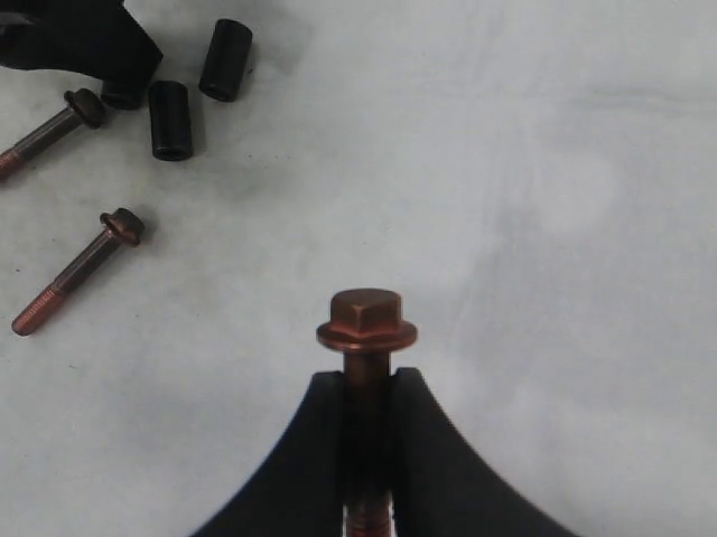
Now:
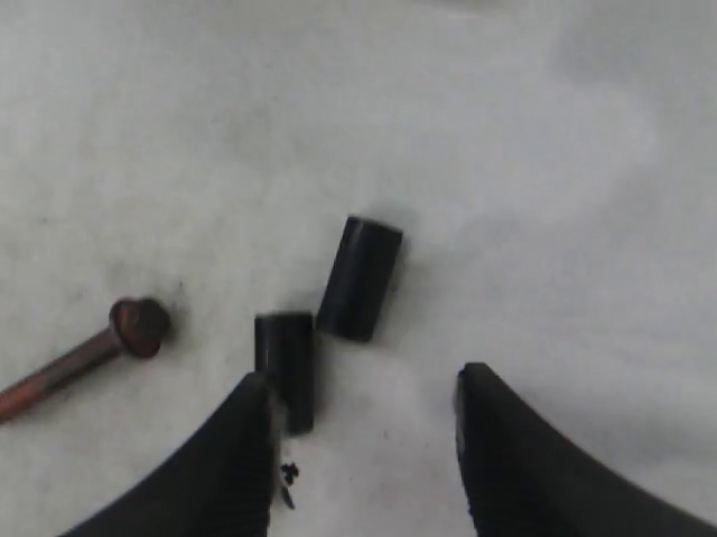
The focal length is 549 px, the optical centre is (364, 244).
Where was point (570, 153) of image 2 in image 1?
out of view
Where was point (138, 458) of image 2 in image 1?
[97, 176]
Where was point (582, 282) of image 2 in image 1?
[357, 36]
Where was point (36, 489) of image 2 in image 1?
[28, 207]
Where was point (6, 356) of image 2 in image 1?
[8, 128]
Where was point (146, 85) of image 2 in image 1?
out of view
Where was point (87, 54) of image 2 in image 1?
out of view
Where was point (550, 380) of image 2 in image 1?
[344, 91]
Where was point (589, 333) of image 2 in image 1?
[363, 62]
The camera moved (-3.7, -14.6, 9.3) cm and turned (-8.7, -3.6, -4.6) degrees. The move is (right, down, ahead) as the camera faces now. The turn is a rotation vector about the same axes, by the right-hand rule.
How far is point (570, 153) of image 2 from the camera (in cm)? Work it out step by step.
Match in image 1: out of view, so can't triangulate
Depth by eye ≈ 15.0 cm
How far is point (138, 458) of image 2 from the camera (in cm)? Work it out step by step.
Match in image 1: (97, 176)
Lens distortion: small
Without the rotation = (97, 176) rotated by (8.7, 3.6, 4.6) degrees = (140, 72)
Shift in y = 72 − 458 = -386 px
Pixels from centre = 72 − 244 = -172 px
Depth = (focal length × move down − pixels from centre × move ahead) / shift = (549 × (-14.6) − (-172) × 9.3) / (-386) = (-8015.4 − (-1599.6)) / (-386) = -6415.8 / (-386) = 16.6 cm
